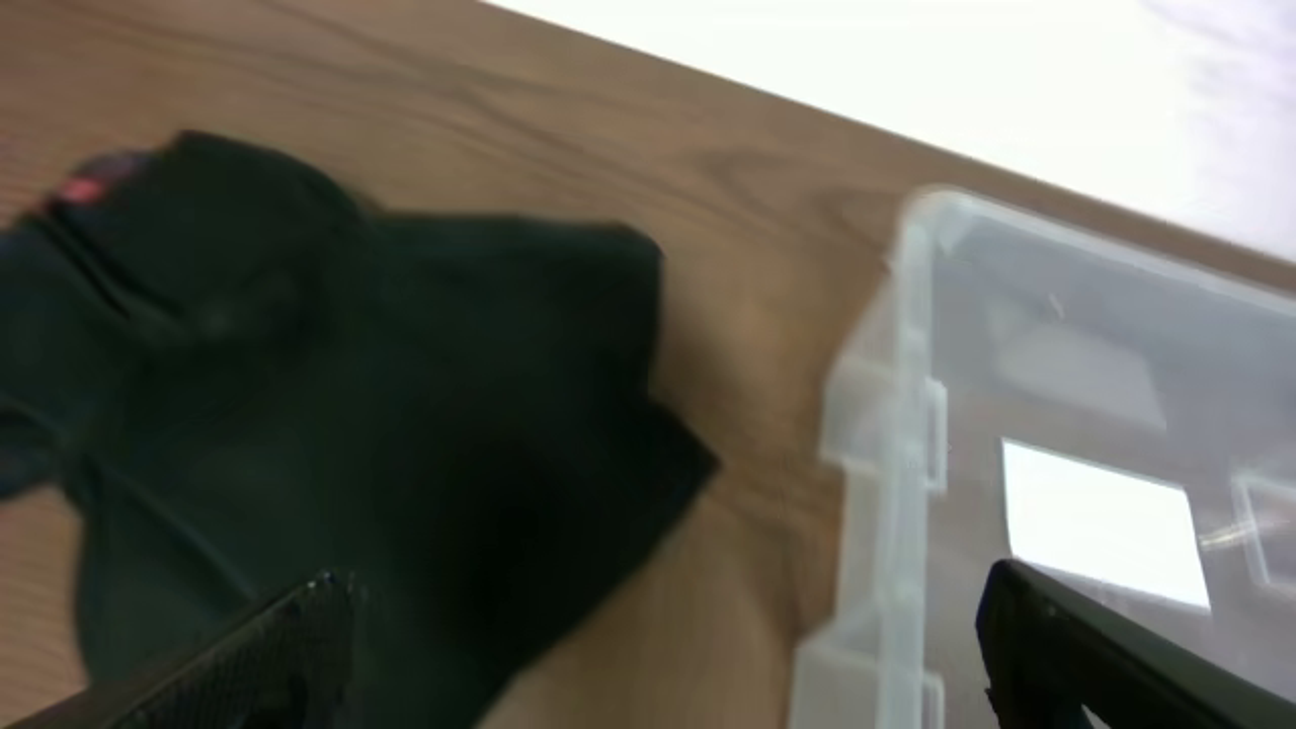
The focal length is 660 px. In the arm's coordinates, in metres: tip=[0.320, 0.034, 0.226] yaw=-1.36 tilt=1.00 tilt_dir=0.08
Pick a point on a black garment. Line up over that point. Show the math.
Black garment: pixel (331, 385)
Spot straight below the gripper: (542, 698)
Gap right in the picture ≈ -0.094 m
Gap up in the picture ≈ 0.099 m
Picture right, in the arm's axes = (cos(yaw), sin(yaw)) = (cos(-1.36), sin(-1.36)) = (0.209, -0.978)
Picture up, in the arm's axes = (-sin(yaw), cos(yaw)) = (0.978, 0.209)
Move = gap right * picture right + gap up * picture up = -0.094 * (0.209, -0.978) + 0.099 * (0.978, 0.209) = (0.077, 0.113) m
Target = tip + move = (0.320, 0.034) + (0.077, 0.113) = (0.397, 0.147) m
Length of the move = sqrt(0.077^2 + 0.113^2) = 0.137 m
Lined up to begin with (within 0.02 m)? 0.137 >= 0.02, so no
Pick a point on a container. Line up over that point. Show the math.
Container: pixel (1060, 401)
Spot straight below the gripper: (542, 698)
Gap right in the picture ≈ 0.301 m
Gap up in the picture ≈ 0.166 m
Picture right, in the arm's axes = (cos(yaw), sin(yaw)) = (cos(-1.36), sin(-1.36)) = (0.209, -0.978)
Picture up, in the arm's axes = (-sin(yaw), cos(yaw)) = (0.978, 0.209)
Move = gap right * picture right + gap up * picture up = 0.301 * (0.209, -0.978) + 0.166 * (0.978, 0.209) = (0.225, -0.260) m
Target = tip + move = (0.320, 0.034) + (0.225, -0.260) = (0.545, -0.226) m
Length of the move = sqrt(0.225^2 + (-0.260)^2) = 0.344 m
Lined up to begin with (within 0.02 m)? 0.344 >= 0.02, so no
